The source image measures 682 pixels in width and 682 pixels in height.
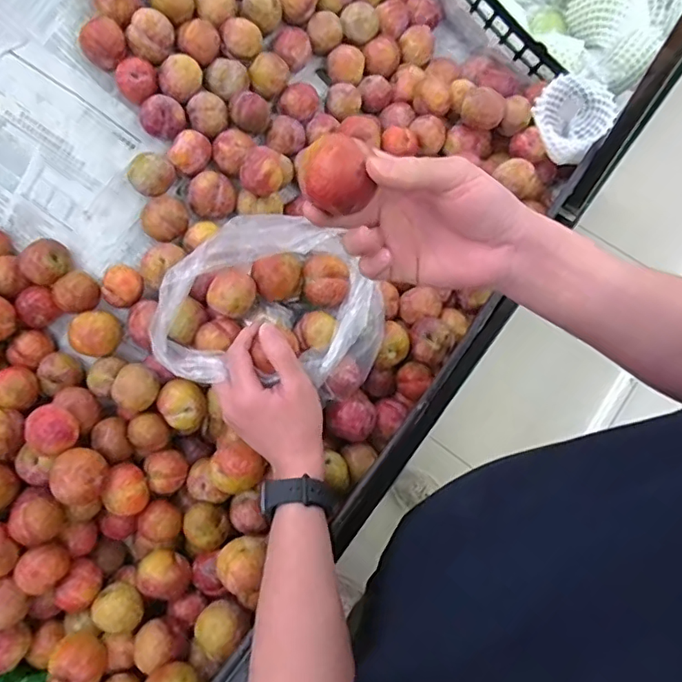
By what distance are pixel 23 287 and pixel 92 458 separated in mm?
199

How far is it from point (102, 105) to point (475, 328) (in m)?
0.446

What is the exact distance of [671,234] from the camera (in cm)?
173.0

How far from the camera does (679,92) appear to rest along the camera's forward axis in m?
1.829

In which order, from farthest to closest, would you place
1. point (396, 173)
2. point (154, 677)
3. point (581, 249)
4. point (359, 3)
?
point (359, 3), point (154, 677), point (581, 249), point (396, 173)

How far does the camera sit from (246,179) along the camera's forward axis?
55.9 cm

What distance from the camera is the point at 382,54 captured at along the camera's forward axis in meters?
0.648

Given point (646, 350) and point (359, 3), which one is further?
point (359, 3)

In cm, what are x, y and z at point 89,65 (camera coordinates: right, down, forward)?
(-25.8, -28.3, 56.7)

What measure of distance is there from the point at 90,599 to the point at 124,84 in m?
0.489

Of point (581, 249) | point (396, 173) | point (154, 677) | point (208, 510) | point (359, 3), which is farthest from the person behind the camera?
point (359, 3)

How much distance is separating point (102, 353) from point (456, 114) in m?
0.474

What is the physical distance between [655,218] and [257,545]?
172.6 cm

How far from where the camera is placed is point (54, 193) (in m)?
0.573

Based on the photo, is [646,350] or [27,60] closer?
[646,350]

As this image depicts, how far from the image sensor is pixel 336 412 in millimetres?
527

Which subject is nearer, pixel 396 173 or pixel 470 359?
pixel 396 173

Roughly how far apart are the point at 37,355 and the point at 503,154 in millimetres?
564

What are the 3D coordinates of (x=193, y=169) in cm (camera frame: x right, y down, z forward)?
(-15.3, -17.7, 57.0)

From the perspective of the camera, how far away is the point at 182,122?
565mm

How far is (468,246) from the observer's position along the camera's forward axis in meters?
0.360

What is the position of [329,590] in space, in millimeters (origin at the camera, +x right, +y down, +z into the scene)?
(-8, 185, 410)

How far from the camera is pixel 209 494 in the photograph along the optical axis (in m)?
0.522
